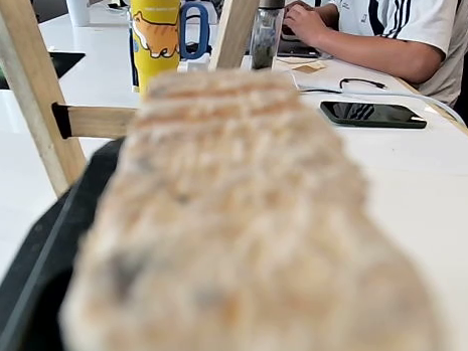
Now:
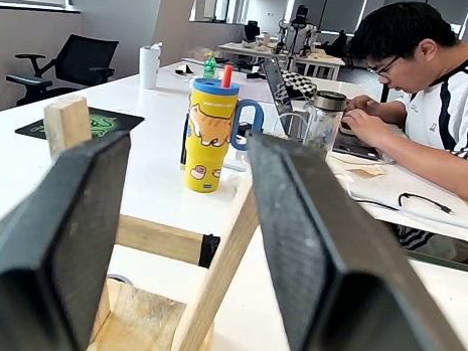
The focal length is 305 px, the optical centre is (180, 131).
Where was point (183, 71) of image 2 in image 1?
[117, 5]
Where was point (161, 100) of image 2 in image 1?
[99, 35]
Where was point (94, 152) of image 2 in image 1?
on the gripper
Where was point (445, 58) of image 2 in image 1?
out of view
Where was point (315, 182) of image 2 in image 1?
on the gripper
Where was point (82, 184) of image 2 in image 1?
on the gripper
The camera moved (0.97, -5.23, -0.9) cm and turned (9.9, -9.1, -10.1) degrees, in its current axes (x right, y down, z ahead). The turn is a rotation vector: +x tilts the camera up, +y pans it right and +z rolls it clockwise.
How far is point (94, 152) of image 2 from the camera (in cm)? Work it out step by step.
Match in image 1: it moves with the camera, so can't triangulate
Depth ≈ 7.4 cm
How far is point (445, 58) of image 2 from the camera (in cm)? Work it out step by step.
Match in image 1: out of view, so can't triangulate
Depth ≈ 76.9 cm
